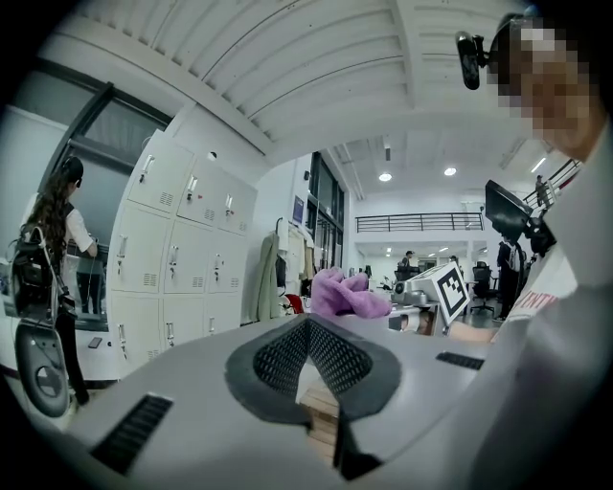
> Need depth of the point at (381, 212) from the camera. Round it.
around 229 inches
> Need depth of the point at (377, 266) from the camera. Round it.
around 270 inches
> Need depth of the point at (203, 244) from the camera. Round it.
around 33 inches
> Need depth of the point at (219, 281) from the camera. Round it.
around 37 inches
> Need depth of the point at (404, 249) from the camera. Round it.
around 231 inches
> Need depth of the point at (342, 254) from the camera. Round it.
around 218 inches
